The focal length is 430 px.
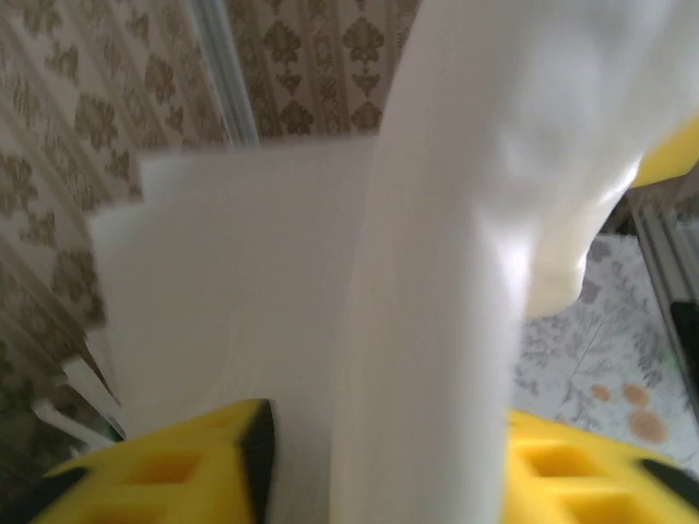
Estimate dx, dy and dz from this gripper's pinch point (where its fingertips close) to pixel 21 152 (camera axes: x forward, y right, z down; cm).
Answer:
(36.0, -36.0, -15.3)

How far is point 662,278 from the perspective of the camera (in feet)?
2.083

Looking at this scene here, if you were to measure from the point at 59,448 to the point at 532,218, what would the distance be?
0.664m

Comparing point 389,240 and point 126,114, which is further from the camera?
point 126,114

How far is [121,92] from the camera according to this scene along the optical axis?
22.44 inches

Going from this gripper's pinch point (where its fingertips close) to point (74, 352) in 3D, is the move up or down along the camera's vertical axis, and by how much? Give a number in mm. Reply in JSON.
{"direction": "down", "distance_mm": 81}

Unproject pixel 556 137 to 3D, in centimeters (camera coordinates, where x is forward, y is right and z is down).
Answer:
(6.3, 3.0, -1.9)

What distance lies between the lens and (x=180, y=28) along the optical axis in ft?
2.179

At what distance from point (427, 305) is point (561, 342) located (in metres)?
0.592

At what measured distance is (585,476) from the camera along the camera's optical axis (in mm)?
65

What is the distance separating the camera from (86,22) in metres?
0.510

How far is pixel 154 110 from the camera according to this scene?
0.631 metres

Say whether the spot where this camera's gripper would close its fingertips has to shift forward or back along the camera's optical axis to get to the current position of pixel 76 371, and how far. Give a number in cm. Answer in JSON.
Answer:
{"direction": "forward", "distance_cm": 25.2}

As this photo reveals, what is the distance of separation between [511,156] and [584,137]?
1.5cm

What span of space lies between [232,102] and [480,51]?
817 mm

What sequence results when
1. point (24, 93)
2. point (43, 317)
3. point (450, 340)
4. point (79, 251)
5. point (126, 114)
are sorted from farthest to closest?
point (126, 114)
point (79, 251)
point (43, 317)
point (24, 93)
point (450, 340)

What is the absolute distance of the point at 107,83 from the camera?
1.797 feet

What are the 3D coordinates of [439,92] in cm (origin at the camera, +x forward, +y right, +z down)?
(6.0, 1.2, -2.4)

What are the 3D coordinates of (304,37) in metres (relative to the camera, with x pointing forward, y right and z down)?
(0.695, -0.081, -0.370)

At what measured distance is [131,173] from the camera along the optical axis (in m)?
0.603

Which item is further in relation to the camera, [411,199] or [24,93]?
[24,93]

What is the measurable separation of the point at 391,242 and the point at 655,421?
0.573 m

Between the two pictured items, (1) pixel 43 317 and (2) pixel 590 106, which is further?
(1) pixel 43 317

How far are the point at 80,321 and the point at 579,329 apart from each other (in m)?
0.668

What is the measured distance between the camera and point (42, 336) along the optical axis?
0.499 m

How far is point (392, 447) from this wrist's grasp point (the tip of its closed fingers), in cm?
3.6

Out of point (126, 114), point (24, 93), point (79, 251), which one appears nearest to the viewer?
point (24, 93)
